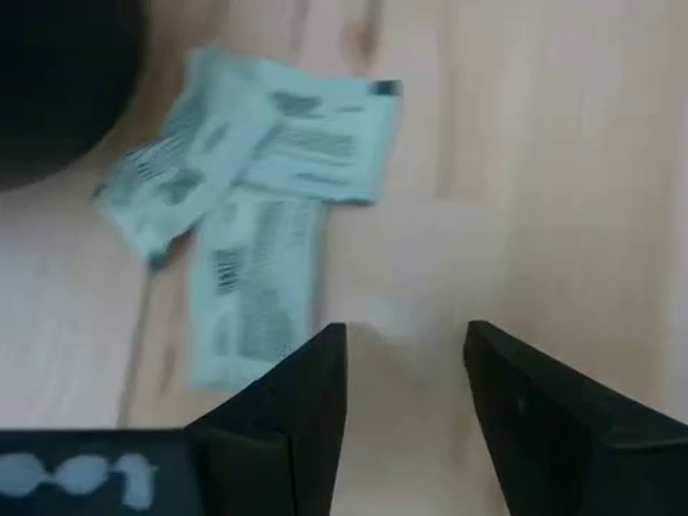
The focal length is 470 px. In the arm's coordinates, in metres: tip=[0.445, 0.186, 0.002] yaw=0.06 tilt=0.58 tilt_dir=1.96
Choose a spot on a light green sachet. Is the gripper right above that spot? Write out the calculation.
Light green sachet: at (254, 267)
Spot straight below the gripper: (414, 343)
Error right in the image ≈ -0.041 m
Error up in the image ≈ 0.019 m
Image right, in the arm's axes = (cos(yaw), sin(yaw)) = (cos(0.06), sin(0.06)) = (0.998, 0.060)
Image up, in the arm's axes = (-sin(yaw), cos(yaw)) = (-0.060, 0.998)
Move = error right × image right + error up × image up = -0.041 × (0.998, 0.060) + 0.019 × (-0.060, 0.998) = (-0.042, 0.017) m
Goal = tip + move = (0.445, 0.186) + (-0.042, 0.017) = (0.403, 0.203) m
Length of the move = √((-0.042)² + 0.017²) = 0.045 m
Lined up (within 0.02 m)? 0.045 ≥ 0.02, so no
